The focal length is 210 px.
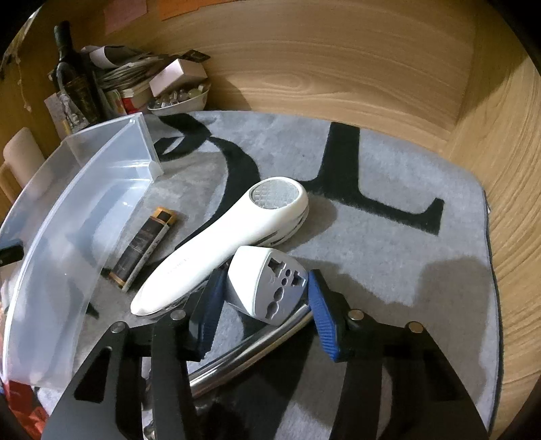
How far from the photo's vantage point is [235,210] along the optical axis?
0.14 meters

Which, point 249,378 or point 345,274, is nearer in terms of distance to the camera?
point 249,378

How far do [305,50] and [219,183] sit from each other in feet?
0.79

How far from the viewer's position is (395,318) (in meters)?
0.11

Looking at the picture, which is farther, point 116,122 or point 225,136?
point 225,136

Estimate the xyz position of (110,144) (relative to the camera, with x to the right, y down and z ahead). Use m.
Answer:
(-0.127, -0.065, 0.126)

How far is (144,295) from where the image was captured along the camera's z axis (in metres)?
0.12

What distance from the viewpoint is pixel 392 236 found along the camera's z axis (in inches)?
6.00

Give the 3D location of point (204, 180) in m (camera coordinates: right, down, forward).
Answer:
(-0.061, -0.045, 0.200)

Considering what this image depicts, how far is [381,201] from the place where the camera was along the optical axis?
0.17 metres

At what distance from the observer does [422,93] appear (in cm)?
20.0

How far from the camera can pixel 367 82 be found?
0.23m

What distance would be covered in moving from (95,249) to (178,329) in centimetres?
15.9

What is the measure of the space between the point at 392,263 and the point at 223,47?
1.240ft

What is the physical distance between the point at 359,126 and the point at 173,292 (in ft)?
1.12

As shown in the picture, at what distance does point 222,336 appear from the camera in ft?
0.37

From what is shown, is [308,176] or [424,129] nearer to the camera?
[308,176]

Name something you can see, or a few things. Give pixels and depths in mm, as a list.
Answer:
- grey rug (389, 237): 152 mm
- metal rod (250, 352): 101 mm
- dark tube (144, 249): 142 mm
- white travel adapter (267, 283): 100 mm
